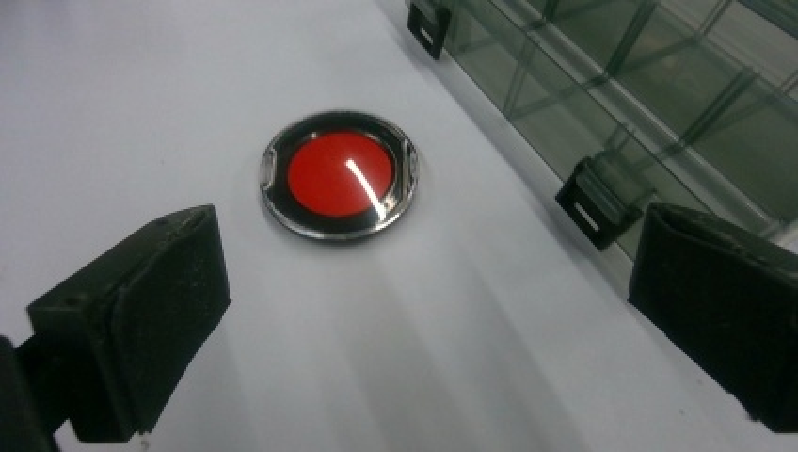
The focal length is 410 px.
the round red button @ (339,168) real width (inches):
1.6
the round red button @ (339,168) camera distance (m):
0.160
